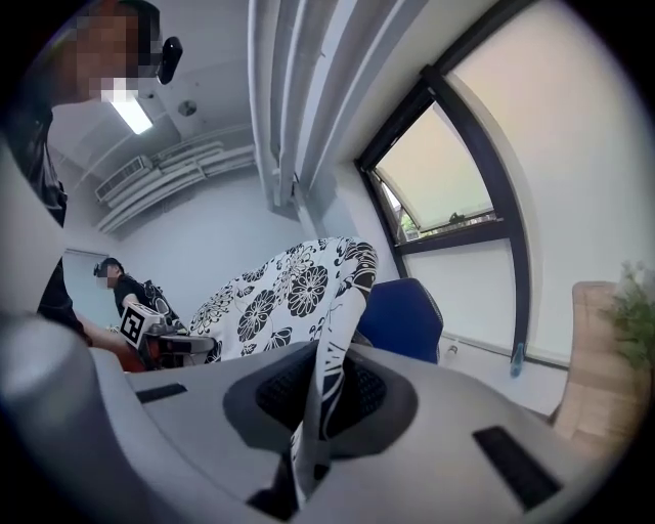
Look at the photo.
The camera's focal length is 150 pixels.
distance camera the spot at pixel (368, 180)
In cm, please.
=> About 121.8 centimeters from the camera.
distance camera the spot at pixel (396, 264)
In cm, please.
=> About 127.4 centimeters from the camera.
distance camera the spot at pixel (248, 346)
In cm, please.
=> About 20.1 centimeters from the camera.
distance camera the spot at pixel (254, 349)
In cm, please.
=> About 19.1 centimeters from the camera.
distance camera the spot at pixel (333, 337)
In cm, please.
=> About 8.7 centimeters from the camera.
